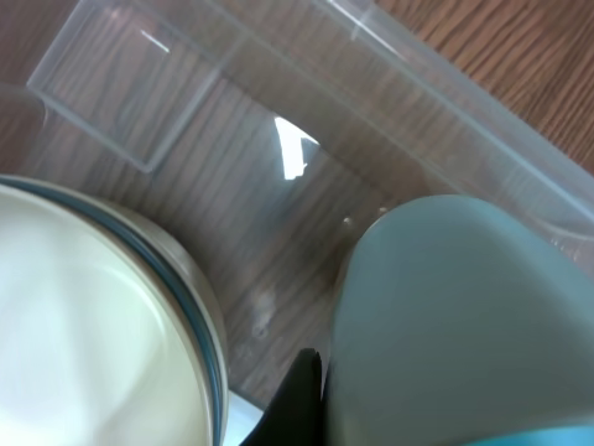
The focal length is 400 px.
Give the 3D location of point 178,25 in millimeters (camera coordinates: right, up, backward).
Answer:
(-62, 104, -218)

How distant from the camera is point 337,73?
8.48 inches

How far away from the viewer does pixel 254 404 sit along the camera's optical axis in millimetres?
234

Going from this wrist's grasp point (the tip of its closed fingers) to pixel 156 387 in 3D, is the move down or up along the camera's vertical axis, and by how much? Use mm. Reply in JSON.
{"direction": "down", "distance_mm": 46}

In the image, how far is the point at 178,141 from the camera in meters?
0.223

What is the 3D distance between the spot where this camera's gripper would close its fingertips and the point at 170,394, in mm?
134

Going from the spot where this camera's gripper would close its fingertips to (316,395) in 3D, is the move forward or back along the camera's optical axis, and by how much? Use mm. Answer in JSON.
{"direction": "back", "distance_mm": 23}

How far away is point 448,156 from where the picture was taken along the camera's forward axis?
0.709 ft

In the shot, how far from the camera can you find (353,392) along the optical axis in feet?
0.232

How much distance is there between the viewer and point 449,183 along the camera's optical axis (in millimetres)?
216

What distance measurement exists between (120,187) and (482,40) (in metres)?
0.212

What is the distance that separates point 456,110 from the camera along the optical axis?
213mm

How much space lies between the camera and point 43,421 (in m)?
0.207

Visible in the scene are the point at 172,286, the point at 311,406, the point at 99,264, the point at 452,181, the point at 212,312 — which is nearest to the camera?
the point at 311,406

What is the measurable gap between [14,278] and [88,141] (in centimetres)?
7.8

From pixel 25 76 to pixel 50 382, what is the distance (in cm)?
15.8

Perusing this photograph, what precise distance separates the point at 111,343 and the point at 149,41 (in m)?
0.156

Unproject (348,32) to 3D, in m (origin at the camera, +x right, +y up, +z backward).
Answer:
(0.028, 0.102, -0.213)

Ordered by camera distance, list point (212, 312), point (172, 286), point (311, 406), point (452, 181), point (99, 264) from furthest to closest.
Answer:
point (452, 181)
point (99, 264)
point (212, 312)
point (172, 286)
point (311, 406)

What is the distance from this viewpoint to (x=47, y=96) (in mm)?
225

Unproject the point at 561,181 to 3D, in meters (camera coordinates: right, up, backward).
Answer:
(0.149, 0.023, -0.213)

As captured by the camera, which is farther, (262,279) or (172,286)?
(262,279)

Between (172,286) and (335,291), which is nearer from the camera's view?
(172,286)

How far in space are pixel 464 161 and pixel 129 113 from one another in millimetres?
184

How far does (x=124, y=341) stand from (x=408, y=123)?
0.184m

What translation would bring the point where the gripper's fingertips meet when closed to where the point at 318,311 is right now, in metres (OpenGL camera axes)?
(0.005, -0.016, -0.133)

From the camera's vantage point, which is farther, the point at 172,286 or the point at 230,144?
the point at 230,144
